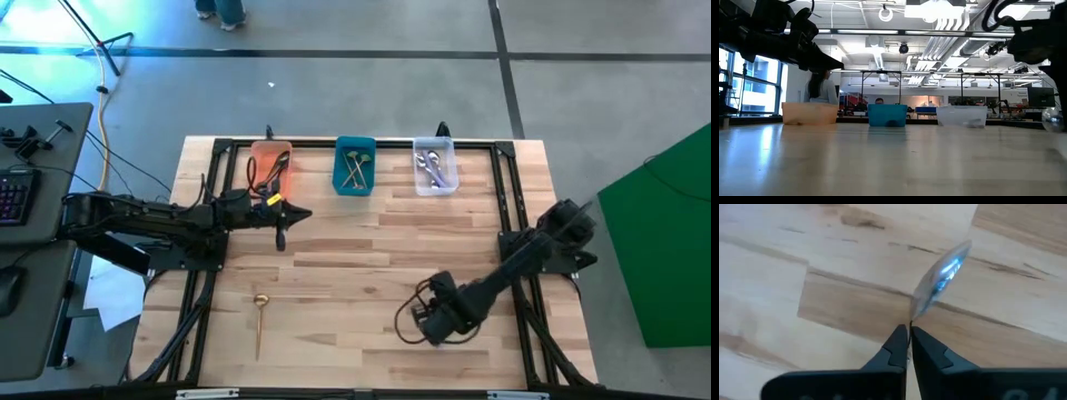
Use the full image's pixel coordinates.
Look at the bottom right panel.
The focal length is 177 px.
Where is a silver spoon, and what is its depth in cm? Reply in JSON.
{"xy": [942, 278], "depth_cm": 12.1}
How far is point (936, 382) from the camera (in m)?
0.06
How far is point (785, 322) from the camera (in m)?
0.13
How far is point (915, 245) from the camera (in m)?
0.12
